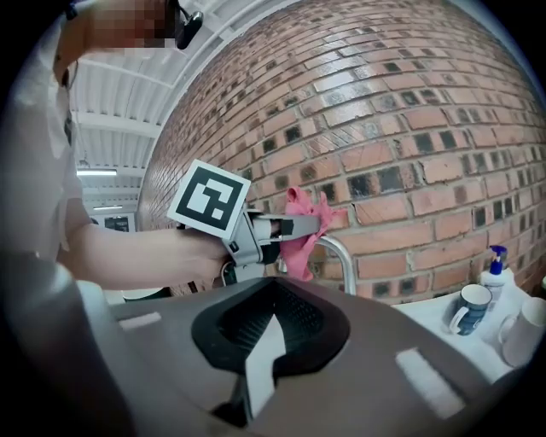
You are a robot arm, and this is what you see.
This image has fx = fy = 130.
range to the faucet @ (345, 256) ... 199 millimeters
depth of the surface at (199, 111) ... 595 millimeters
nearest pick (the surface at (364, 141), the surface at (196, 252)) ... the surface at (196, 252)
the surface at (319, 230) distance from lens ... 196 millimeters
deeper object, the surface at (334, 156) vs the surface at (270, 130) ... the surface at (270, 130)
